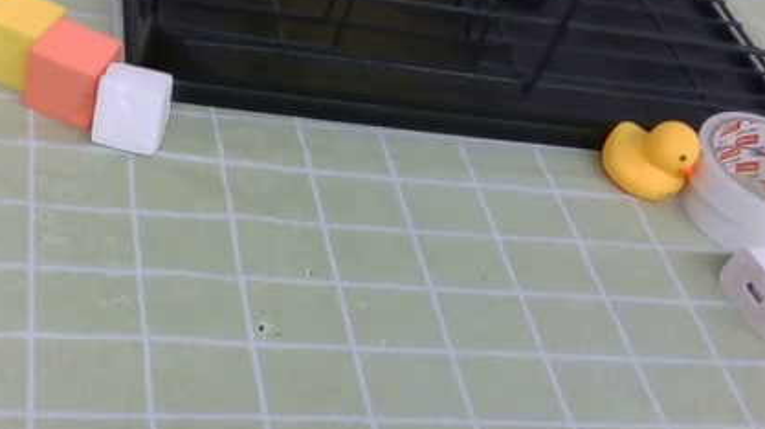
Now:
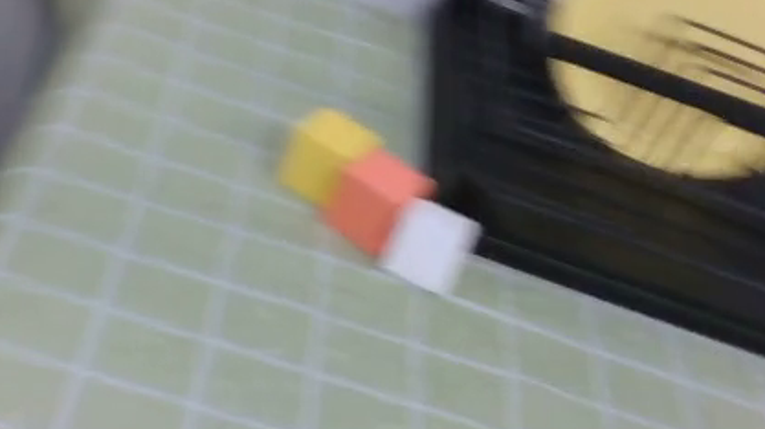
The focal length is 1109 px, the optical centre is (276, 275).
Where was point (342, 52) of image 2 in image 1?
out of view
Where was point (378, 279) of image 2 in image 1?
[90, 153]
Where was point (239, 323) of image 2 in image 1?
out of view
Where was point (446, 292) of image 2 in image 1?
[160, 150]
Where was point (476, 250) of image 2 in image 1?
[184, 100]
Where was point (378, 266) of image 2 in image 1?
[89, 140]
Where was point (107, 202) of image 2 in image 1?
out of view
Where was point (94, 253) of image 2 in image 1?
out of view
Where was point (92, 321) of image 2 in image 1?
out of view
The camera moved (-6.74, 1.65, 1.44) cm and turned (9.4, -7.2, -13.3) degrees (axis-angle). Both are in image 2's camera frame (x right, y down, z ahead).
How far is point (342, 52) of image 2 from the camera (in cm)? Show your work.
Same point in image 1: out of view, so can't triangulate
Estimated depth ≈ 71.5 cm
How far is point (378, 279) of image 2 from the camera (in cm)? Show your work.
Same point in image 1: (90, 153)
Lens distortion: small
Without the rotation = (90, 153) rotated by (-9.4, 7.2, 13.3) degrees = (242, 312)
Disparity in x = 242 − 378 = -136 px
Pixels from centre = 242 − 276 = -34 px
Depth = (focal length × move right − pixels from centre × move ahead) ÷ disparity = (1109 × (-6.74) − (-34) × 1.44) ÷ (-136) = (-7474.66 − (-48.96)) ÷ (-136) = -7425.7 ÷ (-136) = 54.6 cm
